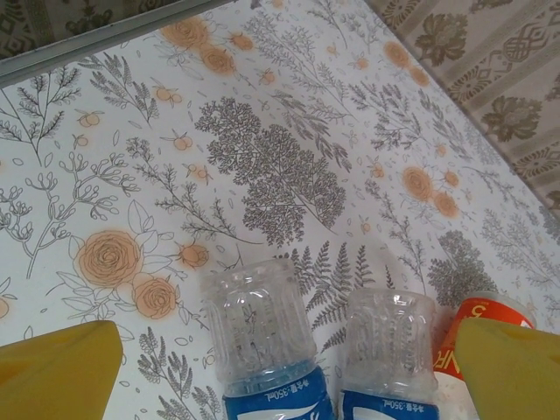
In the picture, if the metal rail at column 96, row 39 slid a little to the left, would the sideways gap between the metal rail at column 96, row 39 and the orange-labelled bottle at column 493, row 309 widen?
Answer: Yes.
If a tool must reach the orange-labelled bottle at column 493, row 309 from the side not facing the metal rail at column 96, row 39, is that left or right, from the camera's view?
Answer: Right.
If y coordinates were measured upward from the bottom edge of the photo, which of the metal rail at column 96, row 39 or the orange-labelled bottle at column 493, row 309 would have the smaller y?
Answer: The orange-labelled bottle.
